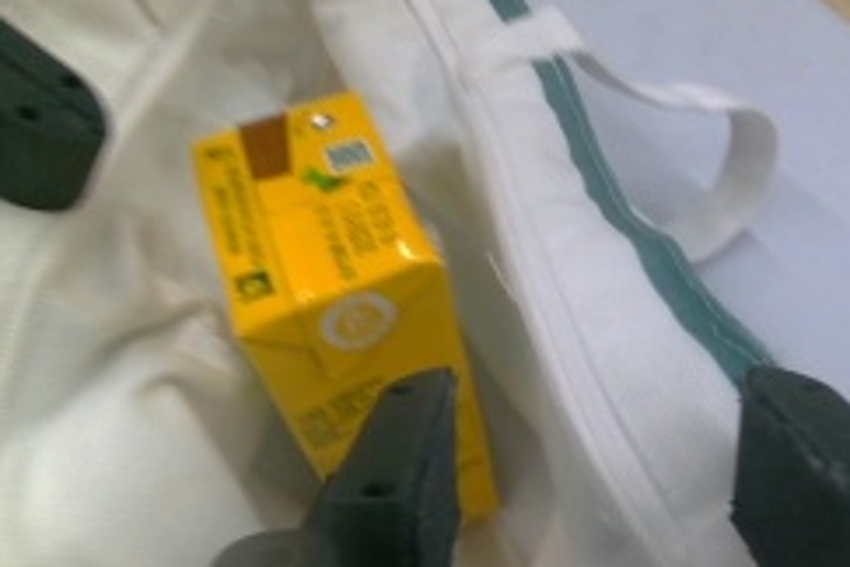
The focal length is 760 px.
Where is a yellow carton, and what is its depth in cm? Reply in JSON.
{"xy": [327, 257], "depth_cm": 14.2}
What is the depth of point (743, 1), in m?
0.41
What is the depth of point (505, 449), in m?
0.23
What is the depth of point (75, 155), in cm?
14.0
